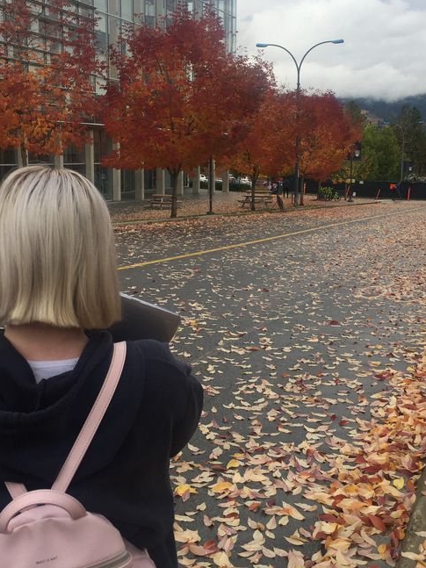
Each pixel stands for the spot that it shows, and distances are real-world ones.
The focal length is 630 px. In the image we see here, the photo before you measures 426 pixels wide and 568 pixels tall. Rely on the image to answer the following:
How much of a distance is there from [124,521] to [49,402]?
349mm

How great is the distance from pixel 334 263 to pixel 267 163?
20.6 meters

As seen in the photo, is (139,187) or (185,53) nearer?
(185,53)

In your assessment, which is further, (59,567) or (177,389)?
(177,389)

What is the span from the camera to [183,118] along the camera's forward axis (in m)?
24.2

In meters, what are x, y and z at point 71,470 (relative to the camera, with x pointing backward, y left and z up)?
(-1.44, 0.31, -0.41)

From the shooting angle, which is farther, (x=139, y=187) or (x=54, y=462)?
(x=139, y=187)

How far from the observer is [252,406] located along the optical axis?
19.5 ft

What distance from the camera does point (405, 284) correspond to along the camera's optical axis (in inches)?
485

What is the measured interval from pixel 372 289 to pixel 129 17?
3319 centimetres

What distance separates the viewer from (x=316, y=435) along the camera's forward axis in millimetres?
5332

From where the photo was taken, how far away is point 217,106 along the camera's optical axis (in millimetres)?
24172

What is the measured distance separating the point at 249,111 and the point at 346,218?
8.58m

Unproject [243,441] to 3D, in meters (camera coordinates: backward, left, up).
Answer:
(-5.25, -0.25, -1.28)

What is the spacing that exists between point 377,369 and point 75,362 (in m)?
6.02

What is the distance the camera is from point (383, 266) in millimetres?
14662

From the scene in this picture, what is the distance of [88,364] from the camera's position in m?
1.48

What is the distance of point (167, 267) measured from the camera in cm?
1328

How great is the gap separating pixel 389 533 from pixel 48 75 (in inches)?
794

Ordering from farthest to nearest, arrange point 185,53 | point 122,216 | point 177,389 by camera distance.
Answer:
point 122,216 > point 185,53 > point 177,389

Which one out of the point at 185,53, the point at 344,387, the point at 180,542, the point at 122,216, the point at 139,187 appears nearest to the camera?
the point at 180,542

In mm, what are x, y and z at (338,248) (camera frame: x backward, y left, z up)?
(-17986, -3595, 1035)

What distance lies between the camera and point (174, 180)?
26.7 meters
